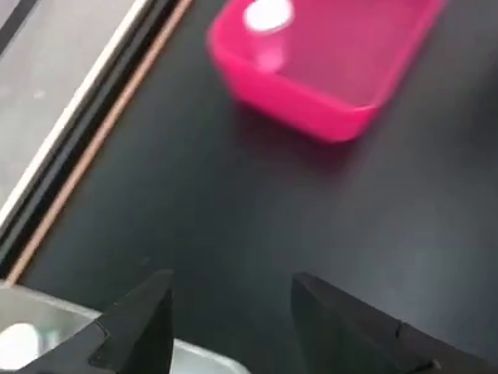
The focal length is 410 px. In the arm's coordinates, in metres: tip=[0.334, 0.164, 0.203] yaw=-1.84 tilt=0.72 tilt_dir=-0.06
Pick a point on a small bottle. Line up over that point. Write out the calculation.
Small bottle: at (267, 14)
Where the gripper would land: (262, 337)
Error right in the image ≈ 0.018 m
Error up in the image ≈ 0.212 m
Image right, in the arm's axes = (cos(yaw), sin(yaw)) = (cos(-1.84), sin(-1.84)) = (-0.266, -0.964)
Image up, in the arm's axes = (-sin(yaw), cos(yaw)) = (0.964, -0.266)
Move = error right × image right + error up × image up = 0.018 × (-0.266, -0.964) + 0.212 × (0.964, -0.266) = (0.200, -0.074) m
Target = tip + move = (0.334, 0.164) + (0.200, -0.074) = (0.534, 0.090) m
Distance to move = √(0.200² + (-0.074)²) = 0.213 m
Already lined up (within 0.02 m)? 0.213 ≥ 0.02, so no
